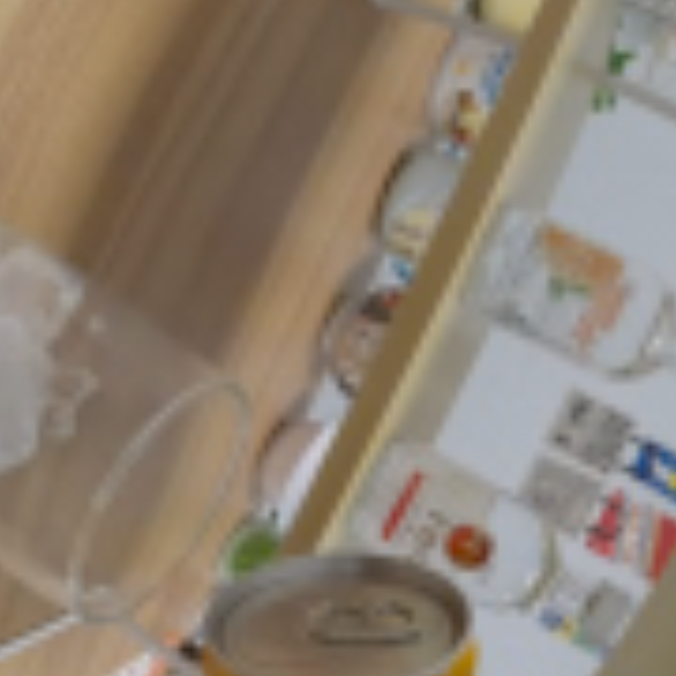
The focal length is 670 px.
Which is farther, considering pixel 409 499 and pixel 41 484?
pixel 409 499

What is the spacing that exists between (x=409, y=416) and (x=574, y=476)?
6.004 feet

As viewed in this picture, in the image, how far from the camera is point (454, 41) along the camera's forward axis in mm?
570

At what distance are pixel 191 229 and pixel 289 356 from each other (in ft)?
0.806

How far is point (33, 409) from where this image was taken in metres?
0.115

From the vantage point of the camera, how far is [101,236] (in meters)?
0.279

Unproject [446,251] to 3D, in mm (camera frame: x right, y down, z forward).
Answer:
(30, -24, 181)

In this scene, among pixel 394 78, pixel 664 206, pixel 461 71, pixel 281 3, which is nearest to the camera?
pixel 281 3

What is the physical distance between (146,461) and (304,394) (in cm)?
51.2

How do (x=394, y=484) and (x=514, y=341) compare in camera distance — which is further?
(x=514, y=341)

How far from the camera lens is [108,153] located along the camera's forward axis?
0.259 metres

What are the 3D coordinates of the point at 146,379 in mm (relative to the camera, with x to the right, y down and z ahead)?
(-36, 8, 121)

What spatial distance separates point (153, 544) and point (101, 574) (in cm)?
1.6

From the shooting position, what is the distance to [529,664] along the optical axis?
1877mm

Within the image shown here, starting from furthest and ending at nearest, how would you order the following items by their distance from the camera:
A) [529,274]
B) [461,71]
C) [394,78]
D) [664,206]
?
[664,206] → [461,71] → [394,78] → [529,274]

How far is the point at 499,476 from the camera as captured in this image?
1.938 metres

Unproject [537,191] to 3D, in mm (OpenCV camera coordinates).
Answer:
(87, -65, 275)

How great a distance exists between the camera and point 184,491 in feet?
0.530

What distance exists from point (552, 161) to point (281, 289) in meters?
0.260

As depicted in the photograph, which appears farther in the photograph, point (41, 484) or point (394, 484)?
point (394, 484)

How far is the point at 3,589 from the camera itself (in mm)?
319

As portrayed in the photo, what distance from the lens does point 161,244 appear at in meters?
0.327

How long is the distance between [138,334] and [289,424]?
0.542m
